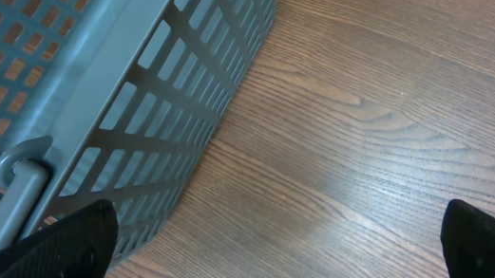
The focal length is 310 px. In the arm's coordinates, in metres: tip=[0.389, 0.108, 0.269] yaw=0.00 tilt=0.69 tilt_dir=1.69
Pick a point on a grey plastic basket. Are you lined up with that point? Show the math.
Grey plastic basket: at (120, 21)
Where the gripper would land, going straight down: (295, 190)
Offset right in the image ~ -0.067 m
Offset up in the image ~ 0.076 m
Image right, in the arm's axes = (cos(yaw), sin(yaw)) = (cos(0.00), sin(0.00)) = (1.000, 0.000)
Image up, in the arm's axes = (-sin(yaw), cos(yaw)) = (0.000, 1.000)
Move = offset right * image right + offset up * image up = -0.067 * (1.000, 0.000) + 0.076 * (0.000, 1.000) = (-0.067, 0.076) m
New position = tip + move = (0.389, 0.108) + (-0.067, 0.076) = (0.322, 0.184) m
Length of the move = sqrt((-0.067)**2 + 0.076**2) = 0.101 m
Lined up (within 0.02 m)? 0.101 >= 0.02, so no
